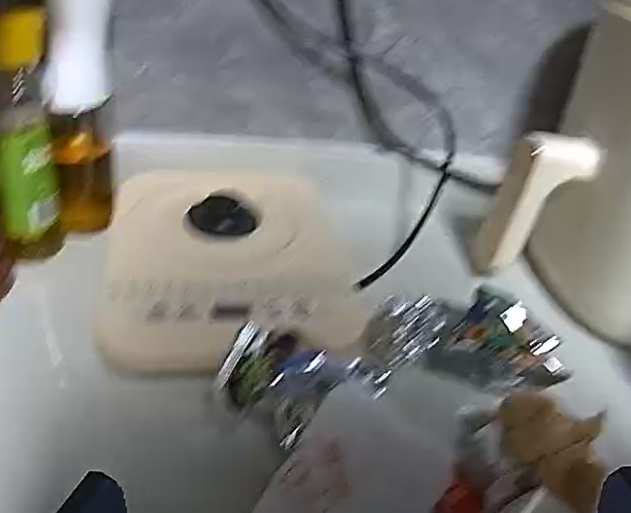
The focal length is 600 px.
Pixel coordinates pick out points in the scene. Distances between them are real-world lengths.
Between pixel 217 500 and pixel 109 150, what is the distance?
0.971 feet

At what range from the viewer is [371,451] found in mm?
283

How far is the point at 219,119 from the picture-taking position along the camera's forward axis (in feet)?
1.687

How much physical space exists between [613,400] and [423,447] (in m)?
0.183

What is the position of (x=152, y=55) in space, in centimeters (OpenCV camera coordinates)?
(-13.8, -17.0, 47.3)

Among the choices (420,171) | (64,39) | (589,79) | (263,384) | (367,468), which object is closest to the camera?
(367,468)

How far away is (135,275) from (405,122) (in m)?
0.288

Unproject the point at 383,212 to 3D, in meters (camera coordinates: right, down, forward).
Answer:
(0.063, -0.042, 0.555)

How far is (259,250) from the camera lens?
427 millimetres

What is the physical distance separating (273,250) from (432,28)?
242 millimetres

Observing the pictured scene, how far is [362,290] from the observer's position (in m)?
0.448

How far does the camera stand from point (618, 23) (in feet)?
1.256

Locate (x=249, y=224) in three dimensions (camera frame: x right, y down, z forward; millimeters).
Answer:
(-49, -24, 450)

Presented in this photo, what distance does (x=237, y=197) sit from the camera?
0.474 meters

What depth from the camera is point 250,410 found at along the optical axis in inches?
12.14

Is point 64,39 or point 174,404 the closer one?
point 174,404

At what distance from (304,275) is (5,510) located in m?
0.243

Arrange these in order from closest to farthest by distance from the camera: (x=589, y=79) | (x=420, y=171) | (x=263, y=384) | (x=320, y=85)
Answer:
(x=263, y=384)
(x=589, y=79)
(x=320, y=85)
(x=420, y=171)

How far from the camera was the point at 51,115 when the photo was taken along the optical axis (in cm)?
40.9

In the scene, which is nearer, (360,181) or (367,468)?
(367,468)

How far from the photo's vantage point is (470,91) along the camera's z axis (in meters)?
0.528

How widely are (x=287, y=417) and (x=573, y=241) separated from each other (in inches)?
11.10
